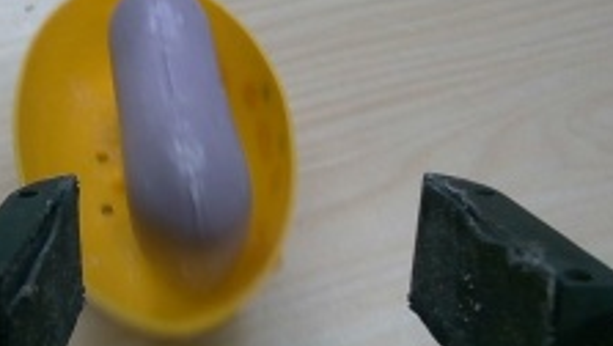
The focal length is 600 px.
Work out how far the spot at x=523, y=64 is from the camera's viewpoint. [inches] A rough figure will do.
Roughly 12 in from the viewpoint.
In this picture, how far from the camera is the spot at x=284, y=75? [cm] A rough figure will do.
Looks like 27 cm.
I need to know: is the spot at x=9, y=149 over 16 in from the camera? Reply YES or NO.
NO.
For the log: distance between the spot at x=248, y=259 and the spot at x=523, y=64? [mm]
Just about 196 mm.
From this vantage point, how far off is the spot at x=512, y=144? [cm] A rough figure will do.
The depth is 27 cm.
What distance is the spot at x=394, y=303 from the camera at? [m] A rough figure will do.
The camera is 0.21 m from the spot at x=394, y=303.
